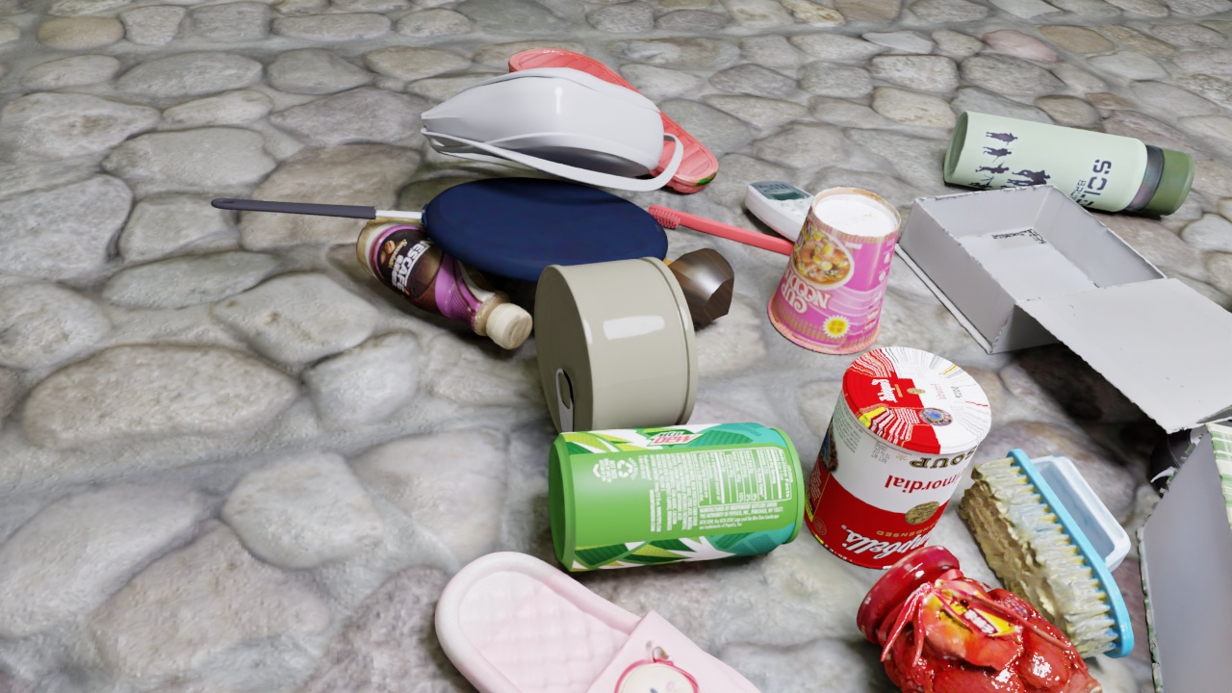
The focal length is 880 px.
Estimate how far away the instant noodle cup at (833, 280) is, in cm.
72.1
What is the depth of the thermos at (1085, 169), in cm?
92.4
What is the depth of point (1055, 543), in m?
0.525
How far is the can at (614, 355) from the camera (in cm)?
60.7
